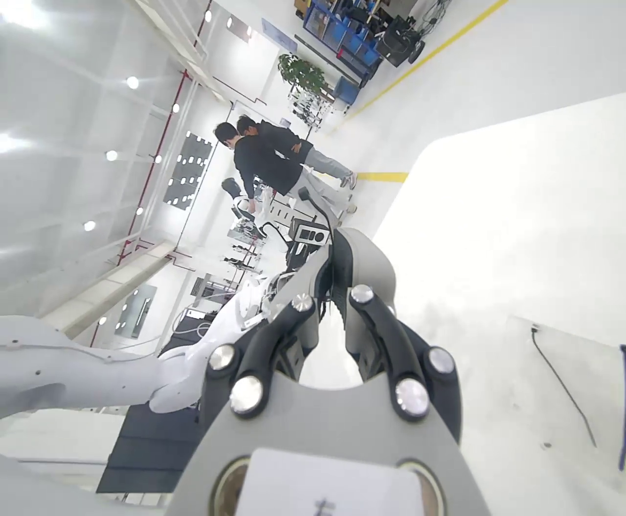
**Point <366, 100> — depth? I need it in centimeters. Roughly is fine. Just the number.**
427

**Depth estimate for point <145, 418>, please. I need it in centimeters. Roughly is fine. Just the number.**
298

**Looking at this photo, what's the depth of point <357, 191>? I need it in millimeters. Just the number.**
2758

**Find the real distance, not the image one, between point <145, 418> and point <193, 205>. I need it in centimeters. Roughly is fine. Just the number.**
477

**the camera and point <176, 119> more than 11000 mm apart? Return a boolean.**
false

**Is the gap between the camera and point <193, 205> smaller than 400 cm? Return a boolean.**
false

